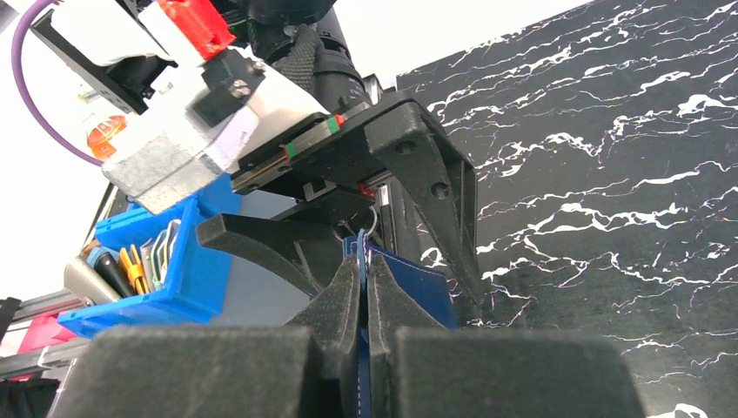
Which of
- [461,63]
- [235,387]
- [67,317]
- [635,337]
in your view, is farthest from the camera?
[461,63]

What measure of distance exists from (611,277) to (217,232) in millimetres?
382

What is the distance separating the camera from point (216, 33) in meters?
0.120

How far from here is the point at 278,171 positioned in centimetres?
18.0

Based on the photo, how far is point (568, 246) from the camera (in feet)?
1.359

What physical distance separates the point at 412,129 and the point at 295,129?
52mm

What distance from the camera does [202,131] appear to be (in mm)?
113

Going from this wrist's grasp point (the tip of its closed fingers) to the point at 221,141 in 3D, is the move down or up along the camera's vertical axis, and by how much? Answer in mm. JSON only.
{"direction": "up", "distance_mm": 40}

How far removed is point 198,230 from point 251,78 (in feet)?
0.289

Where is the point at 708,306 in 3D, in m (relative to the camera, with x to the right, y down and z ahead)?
(0.308, 0.085, 0.339)

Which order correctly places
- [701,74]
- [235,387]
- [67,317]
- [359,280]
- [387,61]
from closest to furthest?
1. [235,387]
2. [359,280]
3. [701,74]
4. [67,317]
5. [387,61]

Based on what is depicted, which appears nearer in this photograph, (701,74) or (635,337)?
(635,337)

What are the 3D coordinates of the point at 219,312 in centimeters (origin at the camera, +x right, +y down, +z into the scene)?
(-22.3, 14.8, 56.0)

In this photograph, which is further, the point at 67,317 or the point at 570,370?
the point at 67,317

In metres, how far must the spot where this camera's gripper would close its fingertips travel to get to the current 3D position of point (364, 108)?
0.063

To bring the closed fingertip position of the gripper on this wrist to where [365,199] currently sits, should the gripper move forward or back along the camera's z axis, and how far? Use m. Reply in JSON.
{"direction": "forward", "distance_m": 0.085}

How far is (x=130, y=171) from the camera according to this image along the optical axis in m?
0.122

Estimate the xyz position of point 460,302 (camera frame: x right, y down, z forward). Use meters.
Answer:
(0.104, 0.102, 0.430)

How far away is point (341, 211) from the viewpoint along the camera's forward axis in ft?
0.784

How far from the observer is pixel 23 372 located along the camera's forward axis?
636 millimetres

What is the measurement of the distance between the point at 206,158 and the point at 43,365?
73.9 cm

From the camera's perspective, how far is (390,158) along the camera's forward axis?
15.3 cm

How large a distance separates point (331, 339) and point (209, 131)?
3.04 inches

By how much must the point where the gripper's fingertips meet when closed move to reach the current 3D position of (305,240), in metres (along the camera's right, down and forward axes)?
(-0.030, -0.001, 0.075)

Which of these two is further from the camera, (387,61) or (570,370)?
(387,61)

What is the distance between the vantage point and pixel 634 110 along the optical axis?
0.467 meters

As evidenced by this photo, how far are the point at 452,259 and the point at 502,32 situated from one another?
1.916 feet
